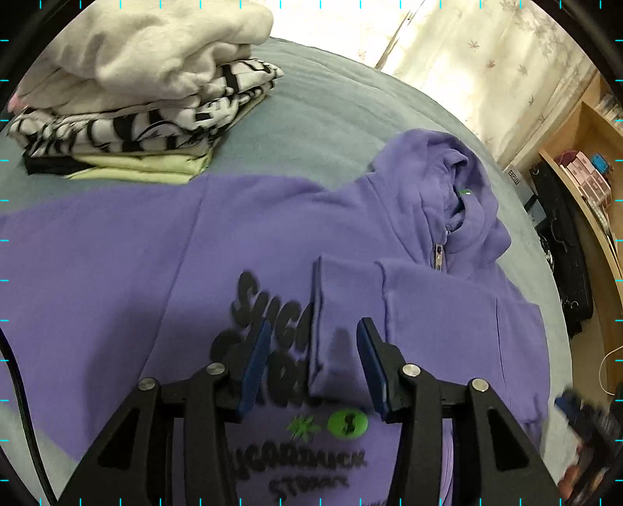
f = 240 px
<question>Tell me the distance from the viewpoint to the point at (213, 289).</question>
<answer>Roughly 12.8 centimetres from the viewpoint.</answer>
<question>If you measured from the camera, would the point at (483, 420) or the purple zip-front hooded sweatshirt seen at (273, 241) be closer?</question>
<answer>The point at (483, 420) is closer.</answer>
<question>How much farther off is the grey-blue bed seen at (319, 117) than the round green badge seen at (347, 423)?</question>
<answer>About 17.7 centimetres.</answer>
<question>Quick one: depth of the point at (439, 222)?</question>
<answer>That's 21.7 centimetres.</answer>
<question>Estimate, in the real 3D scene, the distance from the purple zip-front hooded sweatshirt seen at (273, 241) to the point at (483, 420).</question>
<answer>It comes to 14.9 centimetres.</answer>
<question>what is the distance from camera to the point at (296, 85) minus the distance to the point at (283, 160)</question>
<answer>It's 11.0 centimetres deeper.</answer>
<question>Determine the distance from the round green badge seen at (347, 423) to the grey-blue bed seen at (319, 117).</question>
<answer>Close to 35.0 centimetres.</answer>
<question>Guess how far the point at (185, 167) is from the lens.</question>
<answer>Looks like 16.9 centimetres.</answer>
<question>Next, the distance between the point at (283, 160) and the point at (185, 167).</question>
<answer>They're about 9.6 centimetres apart.</answer>
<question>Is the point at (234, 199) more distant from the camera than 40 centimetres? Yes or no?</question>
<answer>No</answer>
